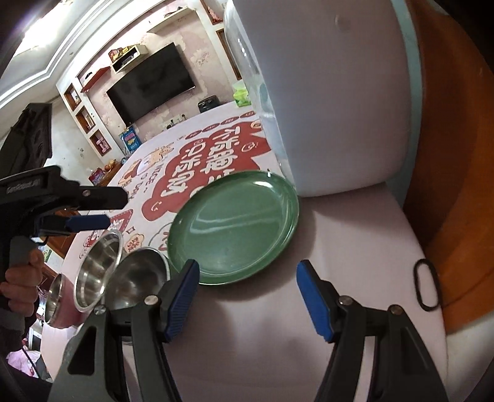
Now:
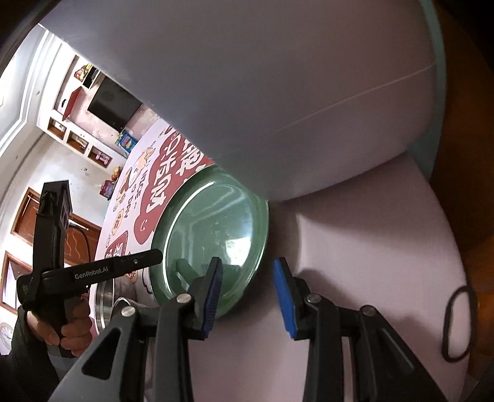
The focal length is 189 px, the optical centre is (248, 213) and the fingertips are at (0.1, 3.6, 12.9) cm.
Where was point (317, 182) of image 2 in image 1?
[328, 185]
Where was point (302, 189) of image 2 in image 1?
[319, 191]
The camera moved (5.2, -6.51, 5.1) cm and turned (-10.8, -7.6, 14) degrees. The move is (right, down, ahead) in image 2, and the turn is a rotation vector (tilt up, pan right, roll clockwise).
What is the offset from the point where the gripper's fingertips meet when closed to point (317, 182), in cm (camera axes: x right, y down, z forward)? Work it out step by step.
Same point in image 1: (328, 185)
Lens distortion: small
With the camera's turn undone = (328, 185) rotated by (10.8, 7.6, -14) degrees = (350, 119)
Parallax in y = 119 - 182 = -63 px
Pixels from centre = 119 - 213 = -94 px
Depth = (focal length · move down - pixels from centre · move ahead) / parallax = (189 · (-6.51) - (-94) · 5.1) / (-63) = (-1230.39 - (-479.4)) / (-63) = -750.99 / (-63) = 11.9 cm
Right of the camera ≈ 4.6 cm
Down from the camera ≈ -2.0 cm
Offset = (right, down, depth) - fingertips = (4.6, -2.0, 11.9) - (0.1, 3.6, 12.9) = (4.5, -5.6, -1.0) cm
Between the fingers? no
